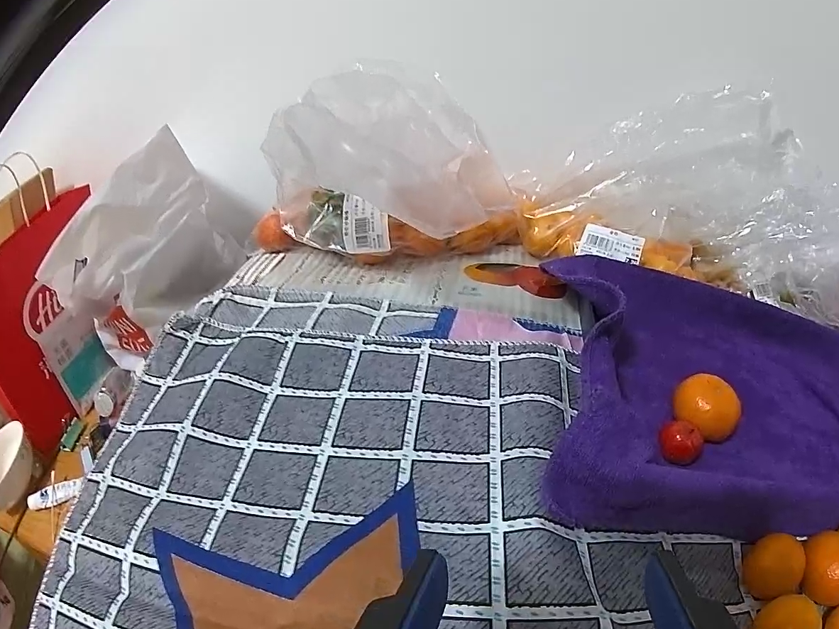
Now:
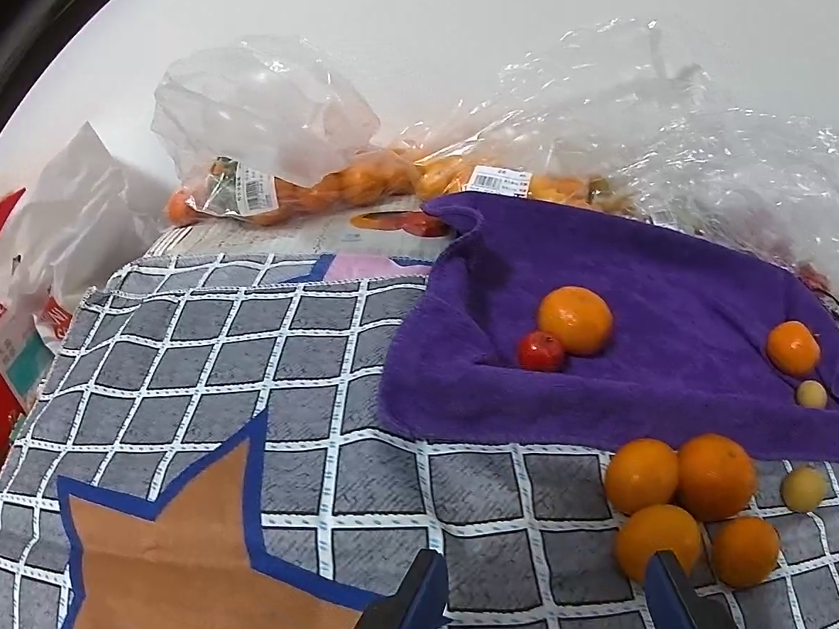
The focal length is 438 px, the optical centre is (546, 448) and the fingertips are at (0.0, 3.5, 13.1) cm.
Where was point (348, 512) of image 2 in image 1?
[524, 603]
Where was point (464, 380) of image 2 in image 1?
[636, 479]
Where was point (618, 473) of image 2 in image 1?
[754, 564]
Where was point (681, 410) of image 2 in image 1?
[801, 502]
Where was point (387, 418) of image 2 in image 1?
[553, 507]
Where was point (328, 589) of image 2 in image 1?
out of view
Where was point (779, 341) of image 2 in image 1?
out of view
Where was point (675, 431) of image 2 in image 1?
[795, 520]
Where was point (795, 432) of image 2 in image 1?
out of view
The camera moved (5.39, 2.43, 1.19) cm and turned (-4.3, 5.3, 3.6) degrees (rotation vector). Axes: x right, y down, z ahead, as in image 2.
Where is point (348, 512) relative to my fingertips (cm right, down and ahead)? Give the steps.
Same point in image 1: (524, 603)
Lens distortion: too large to triangulate
Estimated depth ≈ 15.4 cm
Right of the camera ≈ -7.5 cm
Down from the camera ≈ 2.4 cm
From the fingertips = (right, down, depth) − fingertips = (-7.5, 2.4, 15.4) − (0.0, 3.5, 13.1) = (-7.5, -1.1, 2.3) cm
If I closed now, would that point be between the fingertips? no
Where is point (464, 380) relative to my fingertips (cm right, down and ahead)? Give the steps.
Same point in image 1: (636, 479)
Lens distortion: small
With the camera's turn undone = (636, 479) rotated by (4.3, -5.3, -3.6) degrees = (595, 442)
Shift in x = 595 − 464 = 131 px
Pixels from centre = 595 − 546 = 49 px
Depth = (focal length × move right − pixels from centre × move ahead) / shift = (438 × 5.39 − 49 × 1.19) / 131 = (2360.82 − 58.31) / 131 = 2302.51 / 131 = 17.6 cm
Right of the camera = (x − centre x) × depth / focal length = (464 − 546) × 17.6 / 438 = -3.3 cm
Down from the camera = (y − centre y) × depth / focal length = (380 − 448) × 17.6 / 438 = -2.7 cm
From the fingertips = (right, down, depth) − fingertips = (-3.3, -2.7, 17.6) − (0.0, 3.5, 13.1) = (-3.3, -6.2, 4.5) cm
If I closed now, would that point be between the fingertips? no
